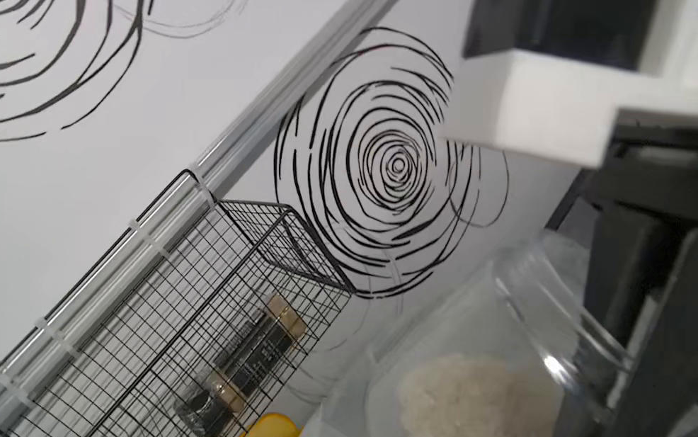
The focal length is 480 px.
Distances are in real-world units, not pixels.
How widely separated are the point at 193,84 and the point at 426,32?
12.90 inches

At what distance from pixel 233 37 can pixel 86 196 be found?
216mm

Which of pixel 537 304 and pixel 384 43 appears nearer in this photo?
pixel 537 304

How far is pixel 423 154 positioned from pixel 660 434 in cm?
53.3

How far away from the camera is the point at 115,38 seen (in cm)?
41.8

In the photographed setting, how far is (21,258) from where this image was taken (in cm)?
38.1

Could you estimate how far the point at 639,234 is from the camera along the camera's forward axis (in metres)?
0.16

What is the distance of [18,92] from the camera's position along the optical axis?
0.37 m

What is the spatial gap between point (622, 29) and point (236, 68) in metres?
0.44

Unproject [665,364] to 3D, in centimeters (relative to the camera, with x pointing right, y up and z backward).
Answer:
(8.1, -3.6, -14.0)

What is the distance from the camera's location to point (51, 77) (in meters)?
0.39

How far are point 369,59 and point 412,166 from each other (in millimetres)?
143

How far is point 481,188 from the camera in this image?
28.54 inches

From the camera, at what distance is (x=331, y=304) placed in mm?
590

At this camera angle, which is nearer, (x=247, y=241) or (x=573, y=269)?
(x=573, y=269)

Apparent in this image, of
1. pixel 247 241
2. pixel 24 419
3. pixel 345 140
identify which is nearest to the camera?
pixel 24 419

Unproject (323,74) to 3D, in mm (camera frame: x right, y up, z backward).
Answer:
(-34, 159, -561)

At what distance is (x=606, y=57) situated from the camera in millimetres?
108

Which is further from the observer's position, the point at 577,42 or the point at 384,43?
the point at 384,43

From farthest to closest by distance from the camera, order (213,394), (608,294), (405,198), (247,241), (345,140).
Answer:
(405,198)
(345,140)
(247,241)
(213,394)
(608,294)

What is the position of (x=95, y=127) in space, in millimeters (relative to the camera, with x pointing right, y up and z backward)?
(-240, 80, -412)

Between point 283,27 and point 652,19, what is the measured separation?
1.515 ft

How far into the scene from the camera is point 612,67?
0.11 meters
